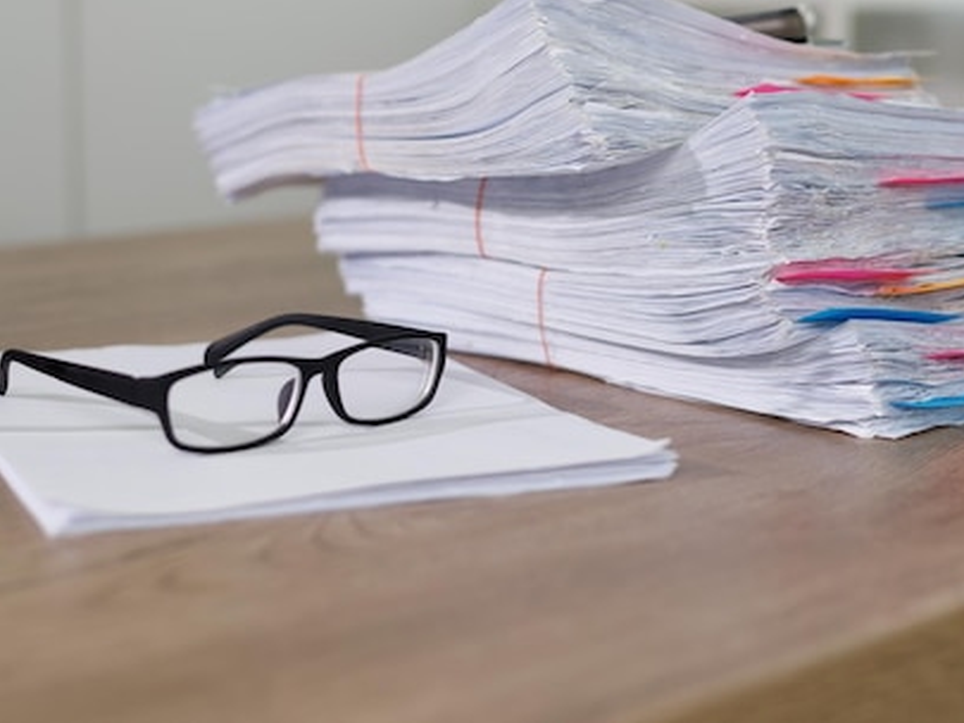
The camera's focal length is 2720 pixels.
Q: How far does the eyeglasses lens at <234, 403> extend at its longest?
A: Roughly 2.1 inches at its longest.
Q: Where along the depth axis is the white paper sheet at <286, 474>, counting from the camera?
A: Roughly 39.6 inches from the viewpoint.
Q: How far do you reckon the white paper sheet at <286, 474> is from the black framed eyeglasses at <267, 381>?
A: roughly 6.1 inches
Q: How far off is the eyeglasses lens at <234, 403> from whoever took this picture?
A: That's 43.8 inches.
